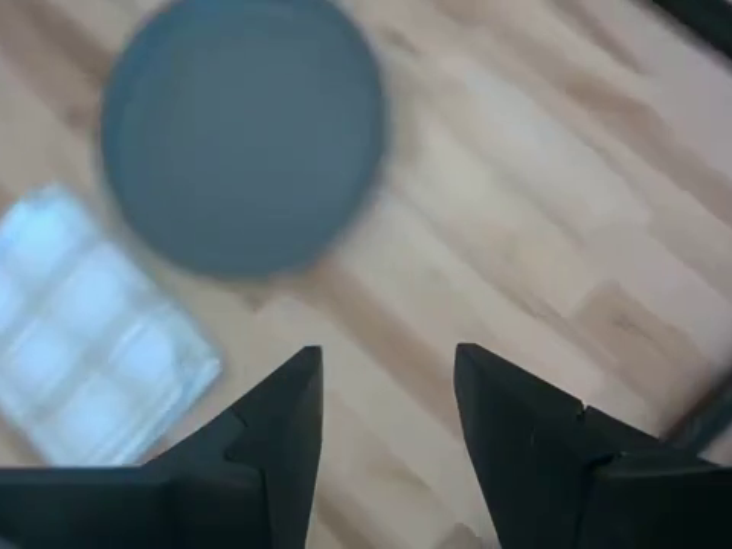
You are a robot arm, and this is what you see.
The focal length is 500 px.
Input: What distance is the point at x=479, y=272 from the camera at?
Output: Around 409 millimeters.
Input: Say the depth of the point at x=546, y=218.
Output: The point at x=546, y=218 sits about 405 millimeters away.
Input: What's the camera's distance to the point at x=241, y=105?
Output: That's 440 millimeters.
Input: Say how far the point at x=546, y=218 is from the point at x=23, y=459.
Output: Best guess: 516 millimeters.
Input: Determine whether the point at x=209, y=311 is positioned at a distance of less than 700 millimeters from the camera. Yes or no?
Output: yes
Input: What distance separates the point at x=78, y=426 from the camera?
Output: The depth is 419 millimeters.
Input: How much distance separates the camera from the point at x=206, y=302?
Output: Roughly 436 millimeters from the viewpoint.
